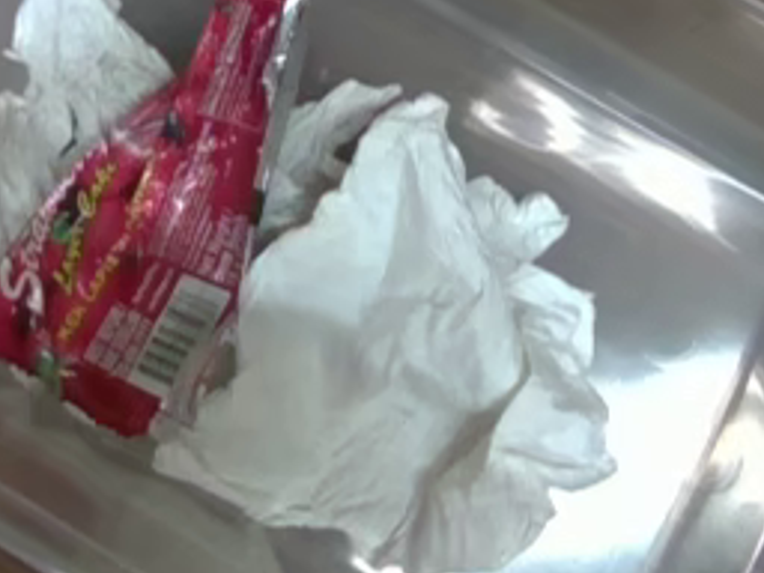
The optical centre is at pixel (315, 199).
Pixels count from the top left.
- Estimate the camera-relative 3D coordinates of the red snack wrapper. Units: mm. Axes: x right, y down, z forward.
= (-48, 4, 267)
